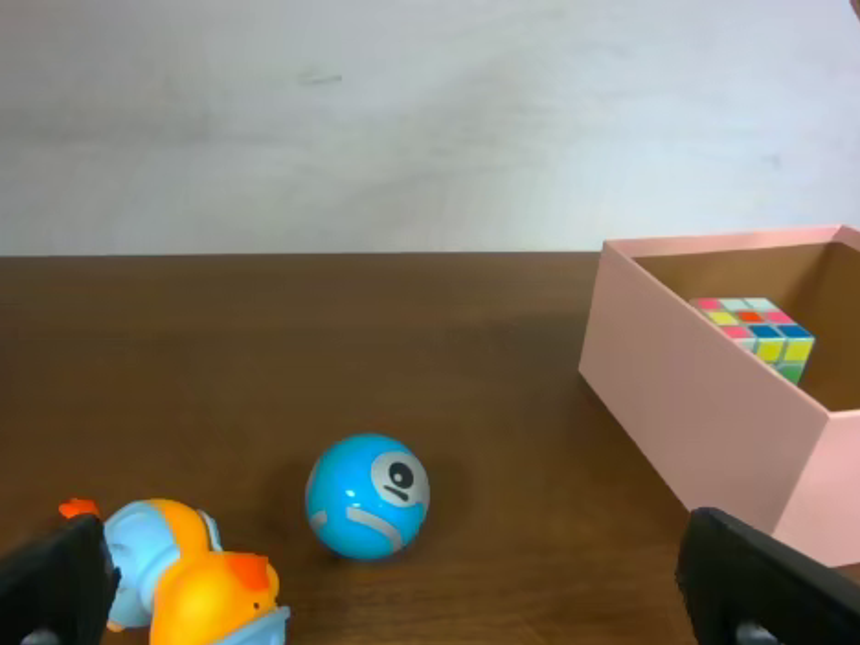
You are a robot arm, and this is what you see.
Dragging both straight at the camera, does the blue ball reach it before the multicoloured cube located at (754, 322)?
yes
If the multicoloured cube located at (754, 322) should be pushed toward the blue ball, do the fingers go on its right or left side in the camera image?
right
If the multicoloured cube located at (754, 322) slid steadily leftward across the picture while the blue ball stayed put, would their side-to-side gap shrink at first?
yes
